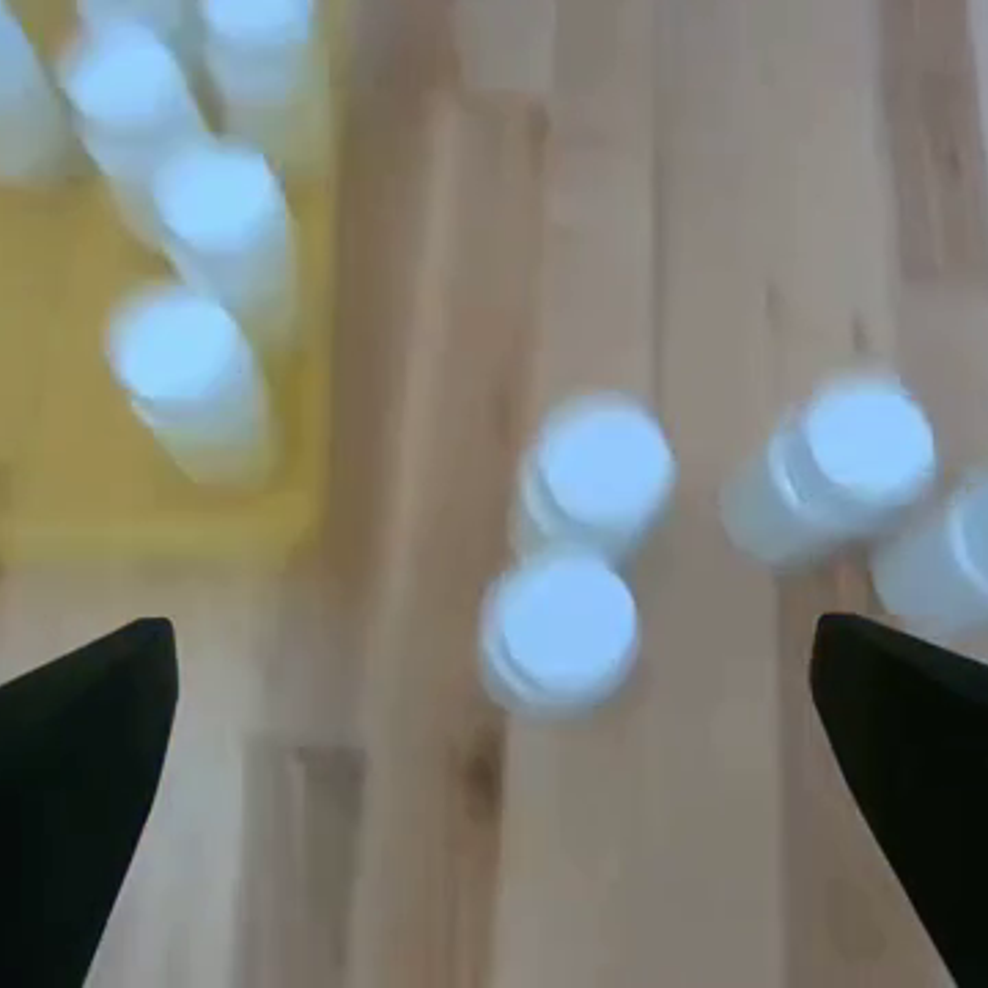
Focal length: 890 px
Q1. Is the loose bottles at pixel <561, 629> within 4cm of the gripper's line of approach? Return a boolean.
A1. false

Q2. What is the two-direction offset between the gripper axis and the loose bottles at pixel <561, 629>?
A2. right 2.4cm / down 5.2cm

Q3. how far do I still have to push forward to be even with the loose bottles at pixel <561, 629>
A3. 10.5cm

